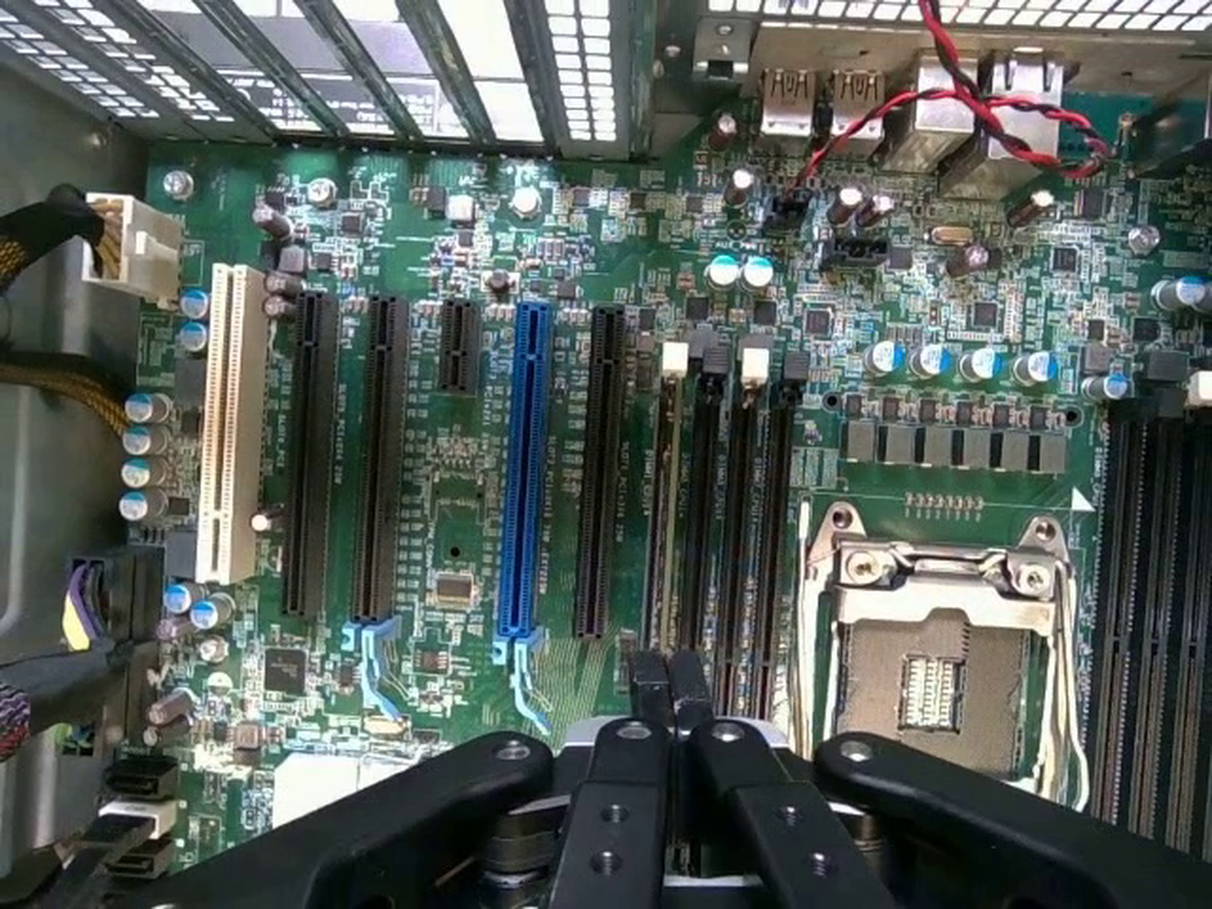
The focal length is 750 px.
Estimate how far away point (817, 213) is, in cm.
20.4
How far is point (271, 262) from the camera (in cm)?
20.9
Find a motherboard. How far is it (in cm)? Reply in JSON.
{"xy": [499, 427], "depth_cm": 20.9}
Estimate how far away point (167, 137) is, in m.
0.209
